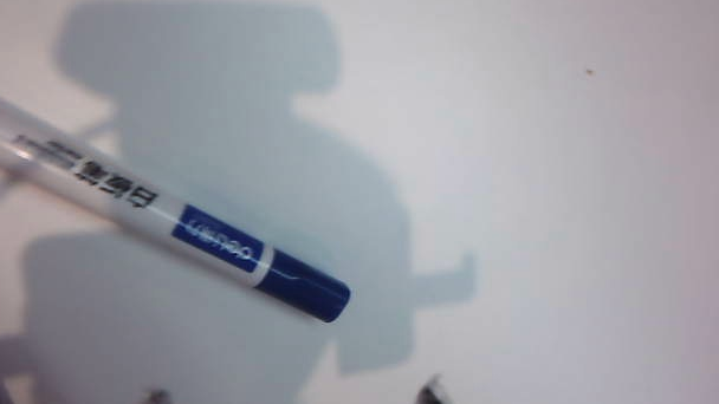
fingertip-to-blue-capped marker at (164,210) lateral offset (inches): left 2
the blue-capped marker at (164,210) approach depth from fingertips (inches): 3
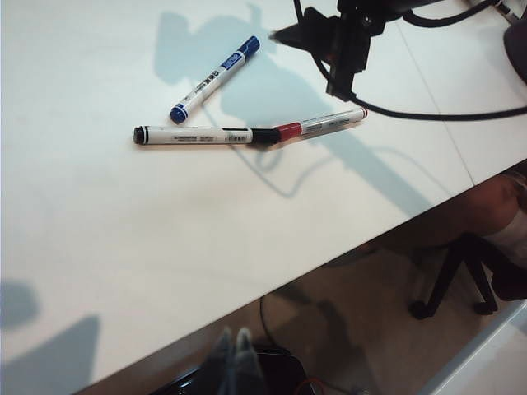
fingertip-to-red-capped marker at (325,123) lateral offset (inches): right 3
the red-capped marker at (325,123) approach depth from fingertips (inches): 14
